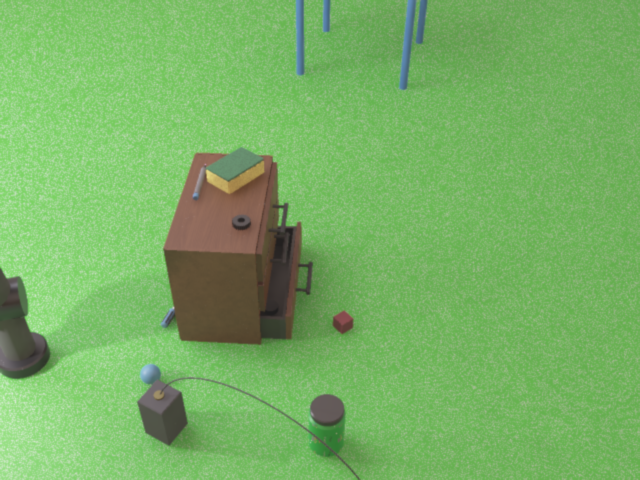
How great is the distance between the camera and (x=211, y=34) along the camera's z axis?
2744 mm

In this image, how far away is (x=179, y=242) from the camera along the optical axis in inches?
54.51

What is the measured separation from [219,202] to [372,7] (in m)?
1.804

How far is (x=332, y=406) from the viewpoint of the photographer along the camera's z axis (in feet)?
4.215

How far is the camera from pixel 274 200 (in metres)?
1.588

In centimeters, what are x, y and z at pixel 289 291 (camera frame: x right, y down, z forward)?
(-6.9, 11.7, 155.0)

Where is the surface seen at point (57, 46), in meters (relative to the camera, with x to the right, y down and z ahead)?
(-1.014, -0.747, 2.646)

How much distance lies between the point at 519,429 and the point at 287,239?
0.651m

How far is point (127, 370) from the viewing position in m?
1.487

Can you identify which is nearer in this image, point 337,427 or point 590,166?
point 337,427

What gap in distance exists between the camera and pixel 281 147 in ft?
7.035

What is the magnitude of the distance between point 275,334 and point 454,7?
200.9 centimetres

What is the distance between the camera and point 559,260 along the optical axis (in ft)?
5.808

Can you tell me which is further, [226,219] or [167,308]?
[167,308]

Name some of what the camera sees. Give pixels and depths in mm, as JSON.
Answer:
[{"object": "sponge", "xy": [235, 170], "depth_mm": 1506}, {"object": "gear", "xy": [241, 219], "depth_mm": 1431}]

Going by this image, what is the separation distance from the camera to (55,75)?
8.113ft

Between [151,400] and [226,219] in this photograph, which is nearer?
[151,400]

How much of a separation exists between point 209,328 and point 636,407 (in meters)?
0.924
